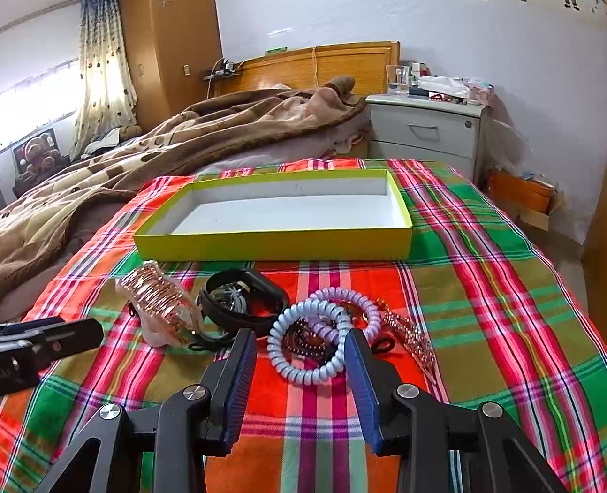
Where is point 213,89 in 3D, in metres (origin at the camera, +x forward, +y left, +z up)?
(1.927, 0.683, 1.227)

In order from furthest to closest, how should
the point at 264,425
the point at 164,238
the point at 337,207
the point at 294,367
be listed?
the point at 337,207
the point at 164,238
the point at 294,367
the point at 264,425

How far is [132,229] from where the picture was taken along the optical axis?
36.0cm

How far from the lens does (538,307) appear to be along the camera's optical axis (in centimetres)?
18.0

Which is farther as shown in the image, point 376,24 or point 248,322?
point 376,24

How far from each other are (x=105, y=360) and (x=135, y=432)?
16.5 centimetres

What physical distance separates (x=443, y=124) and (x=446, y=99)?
0.465ft

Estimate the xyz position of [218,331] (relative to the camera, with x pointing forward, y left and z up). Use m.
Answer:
(0.199, 0.062, -0.062)

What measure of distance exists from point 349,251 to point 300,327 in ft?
0.30

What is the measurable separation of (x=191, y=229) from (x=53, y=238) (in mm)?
424

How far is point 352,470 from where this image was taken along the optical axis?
0.11 meters

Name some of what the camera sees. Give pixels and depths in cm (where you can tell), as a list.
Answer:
- white nightstand [427, 135]: 84.7 cm
- shallow yellow-green box [272, 243]: 25.5 cm
- plaid cloth [512, 307]: 18.7 cm
- rhinestone clip [408, 332]: 17.4 cm
- black band [249, 302]
- brown blanket [150, 147]

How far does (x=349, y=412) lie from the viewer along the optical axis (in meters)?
0.14

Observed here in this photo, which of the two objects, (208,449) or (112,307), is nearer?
(208,449)

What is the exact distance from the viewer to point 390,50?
1.08 metres

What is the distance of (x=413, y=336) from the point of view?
171 mm

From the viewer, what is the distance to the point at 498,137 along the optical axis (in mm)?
910

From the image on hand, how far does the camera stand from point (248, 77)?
67.71 inches
